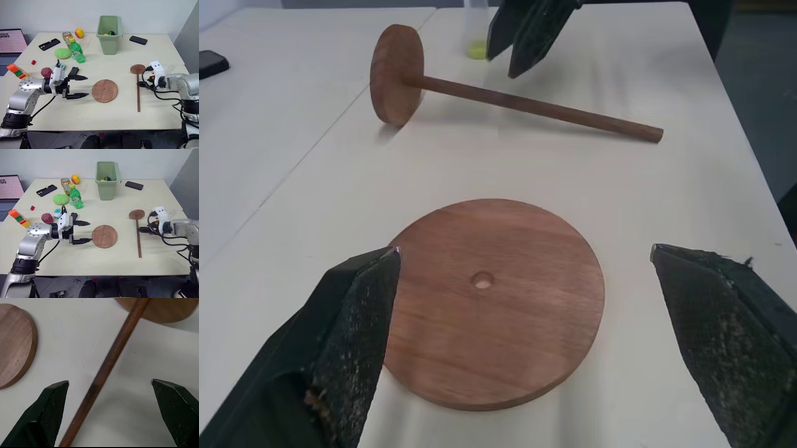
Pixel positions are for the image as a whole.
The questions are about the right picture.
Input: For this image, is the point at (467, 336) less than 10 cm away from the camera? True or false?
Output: False
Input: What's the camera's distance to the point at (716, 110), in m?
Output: Around 0.356 m.
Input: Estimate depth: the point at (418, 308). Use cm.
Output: Estimated at 21.8 cm.
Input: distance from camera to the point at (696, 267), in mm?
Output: Somewhere near 80 mm.
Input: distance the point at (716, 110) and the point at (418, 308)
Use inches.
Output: Approximately 13.3 in.
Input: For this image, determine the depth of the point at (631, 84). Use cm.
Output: I'd say 40.6 cm.
